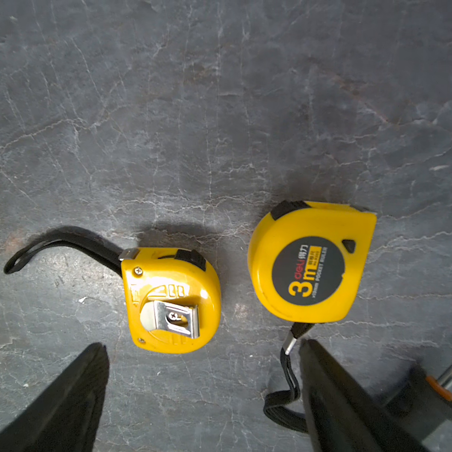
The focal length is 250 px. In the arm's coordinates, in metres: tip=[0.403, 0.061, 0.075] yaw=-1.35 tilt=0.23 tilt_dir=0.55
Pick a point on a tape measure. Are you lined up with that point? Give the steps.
Tape measure: at (172, 289)
Spot straight below the gripper: (209, 299)
Error right in the image ≈ -0.020 m
Error up in the image ≈ 0.004 m
Image right, in the arm's axes = (cos(yaw), sin(yaw)) = (cos(-1.35), sin(-1.35)) = (0.219, -0.976)
Image up, in the arm's axes = (-sin(yaw), cos(yaw)) = (0.976, 0.219)
Move = error right × image right + error up × image up = -0.020 × (0.219, -0.976) + 0.004 × (0.976, 0.219) = (0.000, 0.020) m
Target = tip + move = (0.403, 0.061) + (0.000, 0.020) = (0.403, 0.081) m
Distance to move = √(0.000² + 0.020²) = 0.02000 m
Lined up (within 0.02 m)? 0.02000 ≥ 0.02, so no
